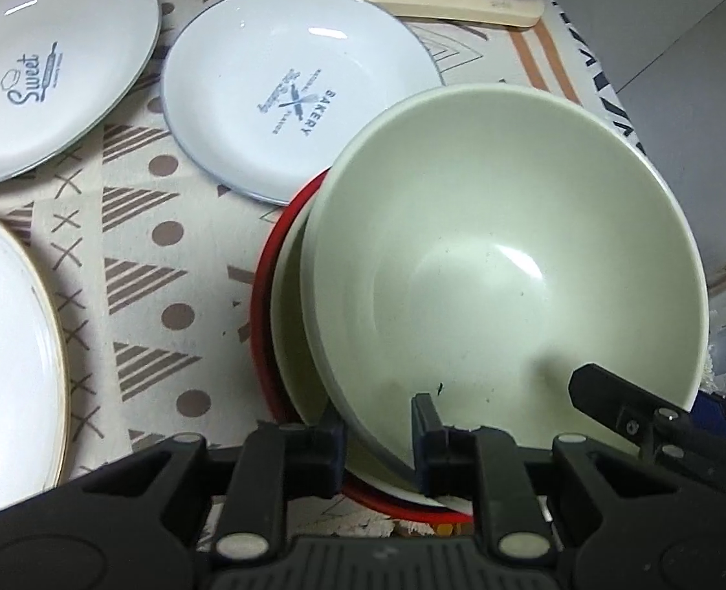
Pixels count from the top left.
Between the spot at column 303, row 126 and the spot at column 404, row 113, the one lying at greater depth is the spot at column 303, row 126.
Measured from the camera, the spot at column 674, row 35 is 28.2 inches away.
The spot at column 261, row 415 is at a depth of 9.4 inches.
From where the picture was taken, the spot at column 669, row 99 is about 31.8 inches away.
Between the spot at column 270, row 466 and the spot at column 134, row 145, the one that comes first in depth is the spot at column 270, row 466.
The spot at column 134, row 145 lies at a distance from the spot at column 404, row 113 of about 7.4 inches.
